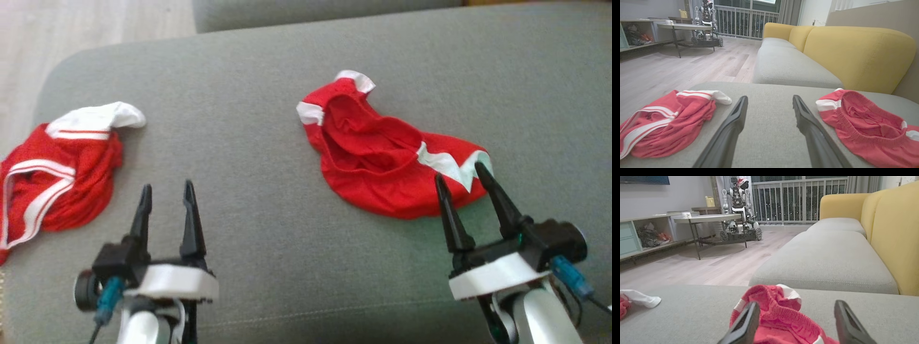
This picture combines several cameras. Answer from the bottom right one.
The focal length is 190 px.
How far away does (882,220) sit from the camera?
3.623 ft

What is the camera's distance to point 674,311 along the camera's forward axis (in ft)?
1.432

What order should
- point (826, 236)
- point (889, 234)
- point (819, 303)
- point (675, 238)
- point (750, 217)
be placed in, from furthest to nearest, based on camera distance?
point (750, 217) → point (675, 238) → point (826, 236) → point (889, 234) → point (819, 303)

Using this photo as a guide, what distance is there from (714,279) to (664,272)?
638mm

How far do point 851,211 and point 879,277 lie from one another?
2332 mm

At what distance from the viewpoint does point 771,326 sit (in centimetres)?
26.1

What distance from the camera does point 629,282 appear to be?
1788mm

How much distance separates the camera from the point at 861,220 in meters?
2.323

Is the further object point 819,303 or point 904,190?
point 904,190

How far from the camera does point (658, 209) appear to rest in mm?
2876

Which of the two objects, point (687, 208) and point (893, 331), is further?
point (687, 208)

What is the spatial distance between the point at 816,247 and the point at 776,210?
354.0 centimetres

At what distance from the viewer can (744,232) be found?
3.164 m

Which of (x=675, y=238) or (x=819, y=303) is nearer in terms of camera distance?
(x=819, y=303)

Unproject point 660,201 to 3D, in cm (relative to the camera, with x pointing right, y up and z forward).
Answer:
(-149.2, 79.2, 291.4)

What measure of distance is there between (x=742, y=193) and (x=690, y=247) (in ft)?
3.770

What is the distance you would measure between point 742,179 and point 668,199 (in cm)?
133.2

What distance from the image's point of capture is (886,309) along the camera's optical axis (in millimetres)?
350

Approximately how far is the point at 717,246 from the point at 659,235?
739 mm

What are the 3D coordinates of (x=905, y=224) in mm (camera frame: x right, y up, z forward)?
(508, 137, 664)

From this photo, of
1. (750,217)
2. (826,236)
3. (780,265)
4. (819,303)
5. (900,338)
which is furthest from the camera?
(750,217)

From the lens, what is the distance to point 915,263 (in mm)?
541

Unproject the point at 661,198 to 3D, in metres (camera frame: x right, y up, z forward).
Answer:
(-1.487, 0.836, 2.928)
